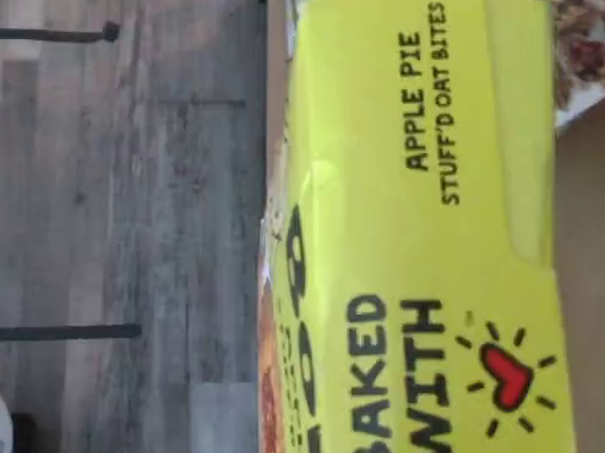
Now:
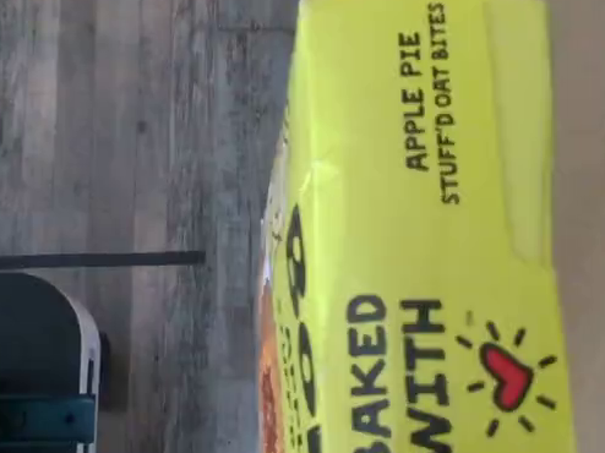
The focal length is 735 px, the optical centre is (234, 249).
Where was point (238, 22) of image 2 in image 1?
[179, 95]
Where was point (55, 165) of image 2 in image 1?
out of view
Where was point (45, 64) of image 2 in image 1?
out of view
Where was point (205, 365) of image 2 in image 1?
[138, 443]
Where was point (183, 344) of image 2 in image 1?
[115, 421]
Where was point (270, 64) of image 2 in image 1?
[210, 136]
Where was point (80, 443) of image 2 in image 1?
out of view
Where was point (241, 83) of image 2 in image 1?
[181, 155]
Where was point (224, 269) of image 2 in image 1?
[160, 343]
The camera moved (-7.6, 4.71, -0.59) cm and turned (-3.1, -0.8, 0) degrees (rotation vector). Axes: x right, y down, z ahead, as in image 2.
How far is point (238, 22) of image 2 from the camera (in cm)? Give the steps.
Match in image 1: (179, 95)
Lens distortion: small
Corrected for the turn = (179, 95) rotated by (3.1, 0.8, 0) degrees = (189, 53)
Parallax in x = 189 - 238 = -49 px
Pixels from centre = 189 - 234 = -45 px
Depth = (focal length × move right - pixels from centre × move ahead) / parallax = (735 × (-7.6) - (-45) × (-0.59)) / (-49) = (-5586 - 26.55) / (-49) = -5612.55 / (-49) = 114.5 cm
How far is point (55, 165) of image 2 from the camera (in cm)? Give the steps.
Match in image 1: out of view, so can't triangulate
Depth by eye ≈ 108.5 cm
